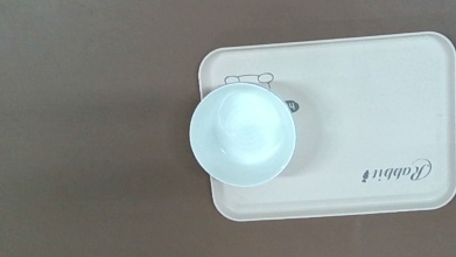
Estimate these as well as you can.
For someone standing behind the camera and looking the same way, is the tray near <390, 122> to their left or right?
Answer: right
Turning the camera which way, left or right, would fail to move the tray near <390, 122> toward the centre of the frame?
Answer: left
